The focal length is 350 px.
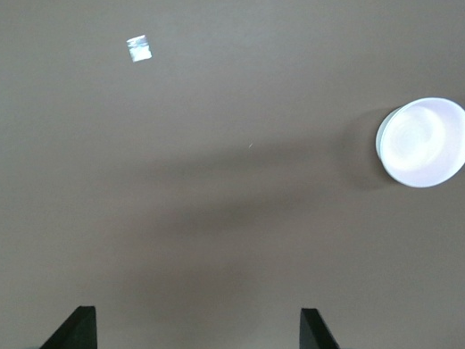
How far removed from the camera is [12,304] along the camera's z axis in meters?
0.558

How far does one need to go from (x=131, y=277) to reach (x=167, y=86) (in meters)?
0.306

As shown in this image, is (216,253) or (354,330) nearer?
(216,253)

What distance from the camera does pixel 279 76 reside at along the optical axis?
476 mm

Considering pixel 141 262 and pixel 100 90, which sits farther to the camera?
pixel 141 262

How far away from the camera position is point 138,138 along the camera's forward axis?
494 mm

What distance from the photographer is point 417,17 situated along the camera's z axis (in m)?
0.461

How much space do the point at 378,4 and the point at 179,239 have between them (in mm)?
428

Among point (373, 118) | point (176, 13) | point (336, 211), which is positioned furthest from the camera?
point (336, 211)

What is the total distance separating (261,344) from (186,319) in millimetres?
138

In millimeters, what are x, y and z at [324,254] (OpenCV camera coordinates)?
(145, 127, 548)

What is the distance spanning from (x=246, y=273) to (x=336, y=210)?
0.565 ft

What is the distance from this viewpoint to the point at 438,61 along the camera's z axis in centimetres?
47.7

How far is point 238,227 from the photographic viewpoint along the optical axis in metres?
0.533

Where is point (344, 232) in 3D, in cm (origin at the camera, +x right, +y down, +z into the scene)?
(17.3, 9.0, 53.9)

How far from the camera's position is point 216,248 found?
0.540m

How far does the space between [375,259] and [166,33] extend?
1.510ft

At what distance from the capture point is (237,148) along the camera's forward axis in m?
0.502

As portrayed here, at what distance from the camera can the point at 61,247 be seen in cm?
53.2

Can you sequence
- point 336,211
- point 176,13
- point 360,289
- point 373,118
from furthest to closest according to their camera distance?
point 360,289 > point 336,211 > point 373,118 > point 176,13

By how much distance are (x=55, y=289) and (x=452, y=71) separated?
680mm

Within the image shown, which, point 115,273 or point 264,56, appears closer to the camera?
point 264,56

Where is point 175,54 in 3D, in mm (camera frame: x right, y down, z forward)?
(-77, -160, 465)
